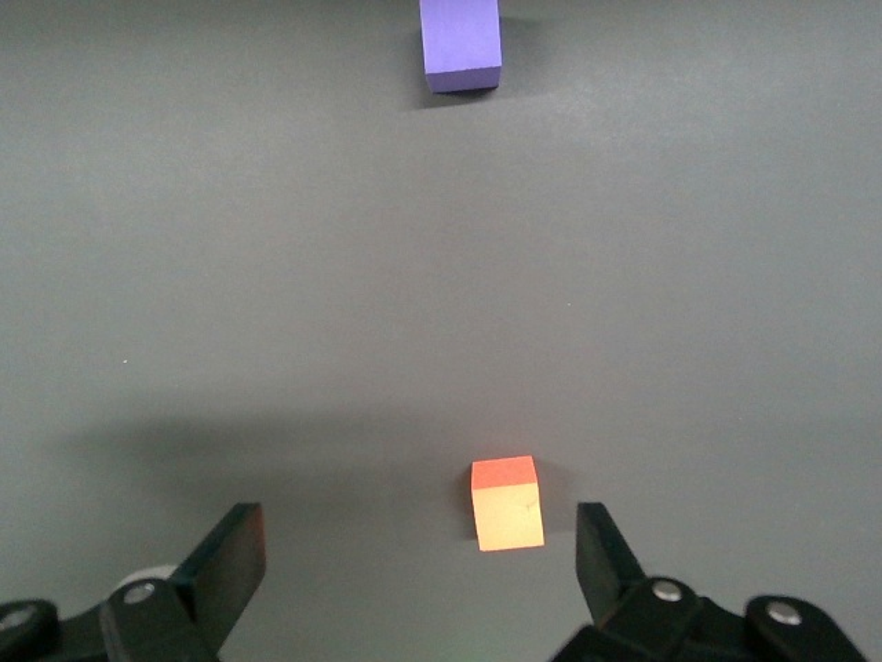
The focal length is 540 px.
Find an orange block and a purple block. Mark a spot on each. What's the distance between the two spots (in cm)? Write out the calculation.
Orange block: pixel (505, 504), depth ≈ 48.5 cm
Purple block: pixel (458, 42), depth ≈ 41.9 cm
Offset in the image plane ≈ 38.8 cm
Depth offset = 48.5 - 41.9 = 6.6 cm
Distance = √(offset in the image plane² + depth offset²) = √(38.8² + 6.6²) = 39.4 cm
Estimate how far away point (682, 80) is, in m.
0.464
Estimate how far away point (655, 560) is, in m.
0.547
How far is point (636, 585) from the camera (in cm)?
11.2
